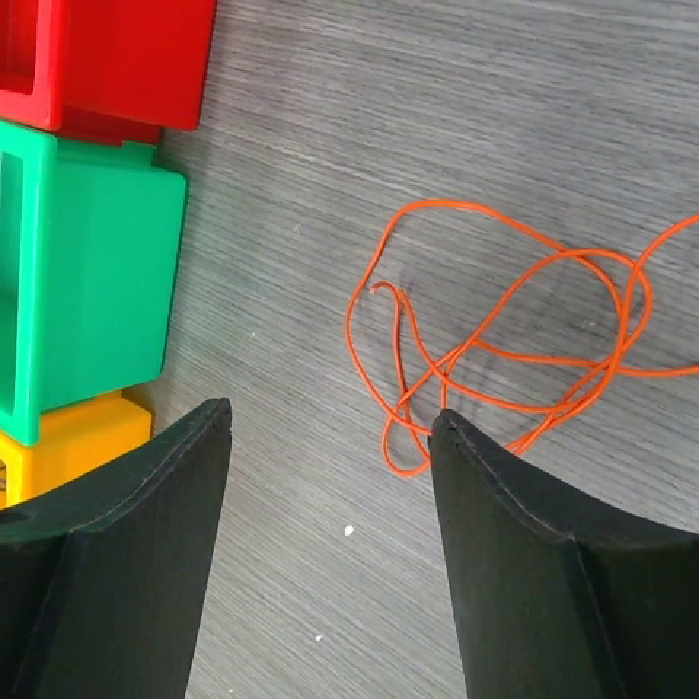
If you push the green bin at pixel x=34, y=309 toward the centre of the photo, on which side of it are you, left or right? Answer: left
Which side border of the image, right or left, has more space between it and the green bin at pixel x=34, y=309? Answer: right
